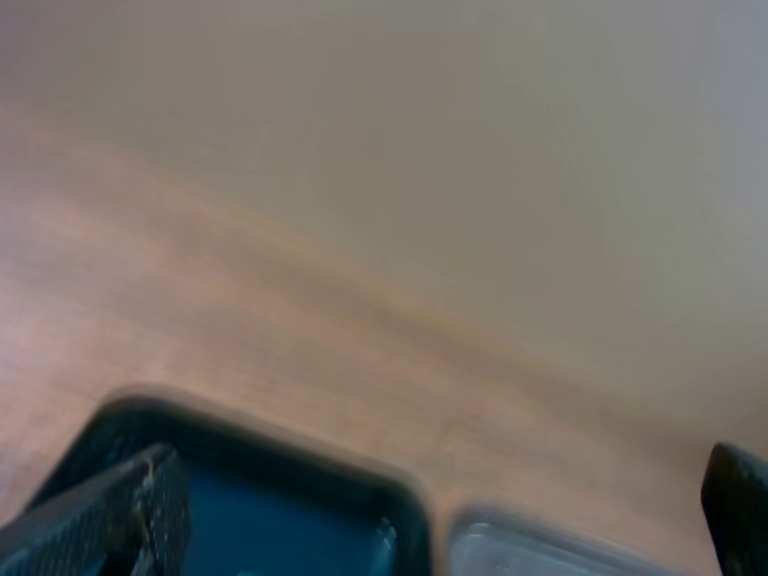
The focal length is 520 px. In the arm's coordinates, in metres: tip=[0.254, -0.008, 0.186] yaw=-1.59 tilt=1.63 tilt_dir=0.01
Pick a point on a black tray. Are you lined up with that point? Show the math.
Black tray: pixel (296, 512)
Going straight down, the gripper lands: below the image
Gap right in the image ≈ 0.012 m
Gap up in the image ≈ 0.154 m
Image right, in the arm's axes = (cos(yaw), sin(yaw)) = (cos(-1.59), sin(-1.59)) = (-0.019, -1.000)
Image up, in the arm's axes = (-sin(yaw), cos(yaw)) = (1.000, -0.019)
Move = gap right × image right + gap up × image up = 0.012 × (-0.019, -1.000) + 0.154 × (1.000, -0.019) = (0.154, -0.015) m
Goal = tip + move = (0.254, -0.008) + (0.154, -0.015) = (0.408, -0.023) m
Distance to move = √(0.154² + (-0.015)²) = 0.155 m
Lined up (within 0.02 m)? 0.155 ≥ 0.02, so no
